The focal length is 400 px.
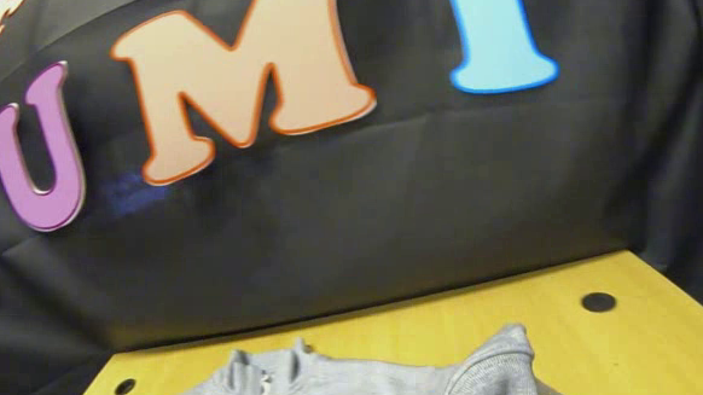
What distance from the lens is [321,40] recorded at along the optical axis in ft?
1.85

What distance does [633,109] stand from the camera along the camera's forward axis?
1.833 feet

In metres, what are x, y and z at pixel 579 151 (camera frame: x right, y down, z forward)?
(0.374, -0.106, 0.575)

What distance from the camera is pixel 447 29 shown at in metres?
0.56

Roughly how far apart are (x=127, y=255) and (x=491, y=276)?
0.67 meters

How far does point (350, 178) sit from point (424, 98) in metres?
0.18

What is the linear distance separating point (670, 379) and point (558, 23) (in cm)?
65.3

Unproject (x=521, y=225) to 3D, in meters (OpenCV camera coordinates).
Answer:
(0.281, 0.047, 0.602)

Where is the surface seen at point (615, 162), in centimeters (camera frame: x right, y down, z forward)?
(45.7, -9.5, 57.8)

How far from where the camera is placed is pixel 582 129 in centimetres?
57.0

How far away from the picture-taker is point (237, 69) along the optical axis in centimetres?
56.5

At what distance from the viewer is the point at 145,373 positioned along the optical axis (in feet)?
2.06

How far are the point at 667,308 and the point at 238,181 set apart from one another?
2.328 ft

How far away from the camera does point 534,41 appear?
1.827 ft

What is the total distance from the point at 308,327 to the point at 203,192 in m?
0.32

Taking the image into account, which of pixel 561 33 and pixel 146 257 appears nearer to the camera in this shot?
pixel 561 33

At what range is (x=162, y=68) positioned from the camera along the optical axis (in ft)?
1.79

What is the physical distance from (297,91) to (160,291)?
46.0cm

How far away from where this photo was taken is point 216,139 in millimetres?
589
